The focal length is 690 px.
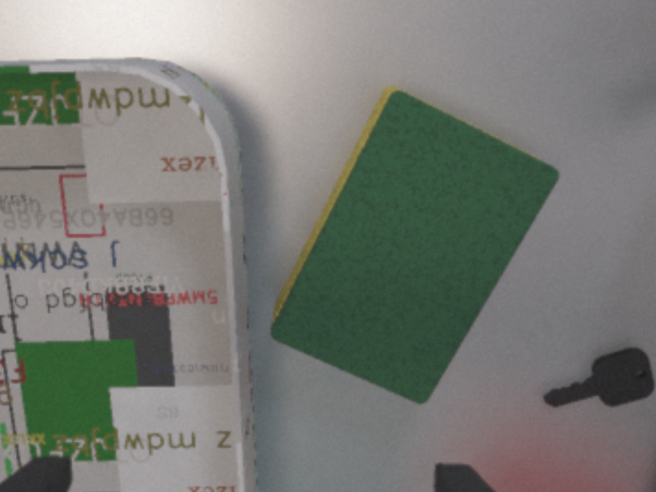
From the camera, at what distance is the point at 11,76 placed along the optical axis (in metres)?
0.24

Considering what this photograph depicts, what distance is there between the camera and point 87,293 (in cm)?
26.5

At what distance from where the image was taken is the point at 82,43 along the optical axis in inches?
9.40

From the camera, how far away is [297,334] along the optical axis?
9.73 inches

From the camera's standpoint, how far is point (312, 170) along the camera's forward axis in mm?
256

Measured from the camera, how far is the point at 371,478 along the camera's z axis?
11.71 inches

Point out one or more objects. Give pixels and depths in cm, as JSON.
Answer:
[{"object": "sponge", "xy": [410, 246], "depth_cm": 23.8}, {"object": "key", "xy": [610, 380], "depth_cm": 28.3}]

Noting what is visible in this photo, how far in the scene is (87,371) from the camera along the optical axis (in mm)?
275
